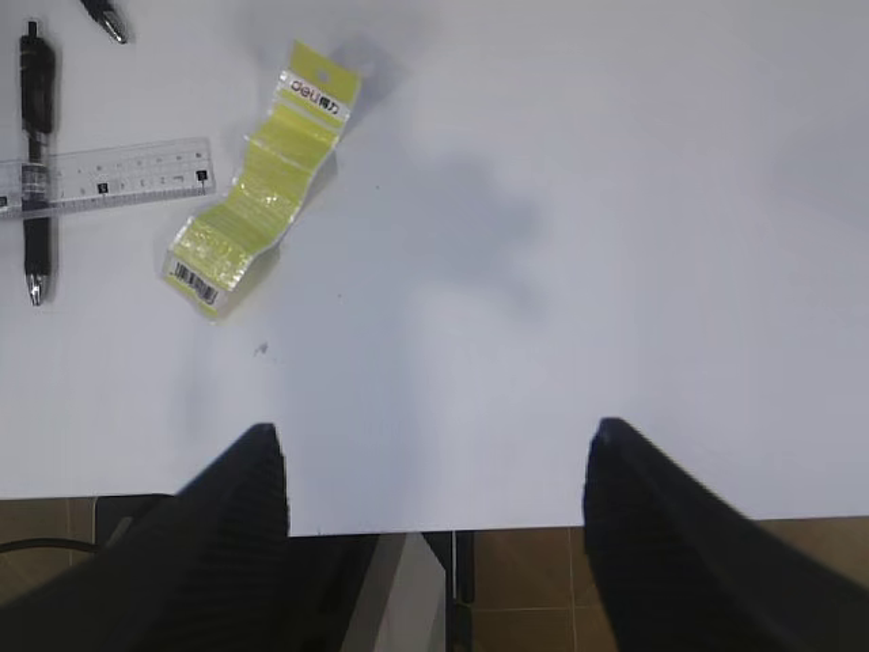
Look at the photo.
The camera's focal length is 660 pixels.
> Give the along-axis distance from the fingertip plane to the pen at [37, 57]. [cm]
About 27.2 cm along the axis.
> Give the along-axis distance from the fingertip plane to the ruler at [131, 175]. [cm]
About 25.0 cm along the axis.
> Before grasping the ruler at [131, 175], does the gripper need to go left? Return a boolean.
True
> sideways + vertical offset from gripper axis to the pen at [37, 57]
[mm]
It's 197 mm left and 44 mm up in the gripper's frame.
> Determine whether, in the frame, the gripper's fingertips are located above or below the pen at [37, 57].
In the frame, the gripper's fingertips are below the pen at [37, 57].
